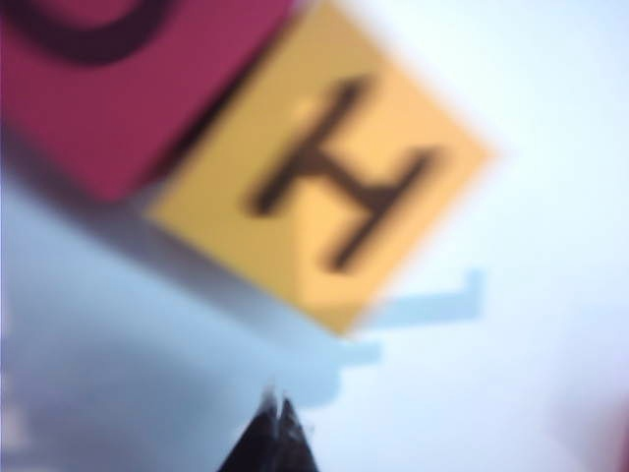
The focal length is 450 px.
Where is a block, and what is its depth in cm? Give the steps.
Position in the image: (321, 140)
Opposite edges: (241, 275), (404, 73)
Apparent size = √((404 - 241)² + (275 - 73)²) = 260 px
Actual size ≈ 4.7 cm
Depth = focal length × actual size / apparent size = 450 × 4.7 / 260 = 8.1 cm
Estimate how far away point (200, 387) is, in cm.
14.2
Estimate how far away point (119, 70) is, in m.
0.075
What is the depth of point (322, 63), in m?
0.076
